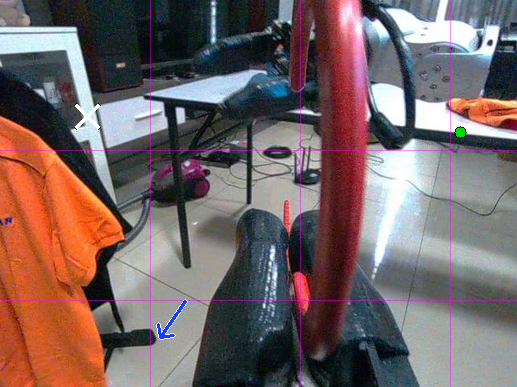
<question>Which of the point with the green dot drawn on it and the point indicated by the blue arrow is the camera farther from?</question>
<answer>point indicated by the blue arrow</answer>
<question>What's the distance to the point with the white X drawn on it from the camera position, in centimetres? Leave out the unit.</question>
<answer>127.3</answer>
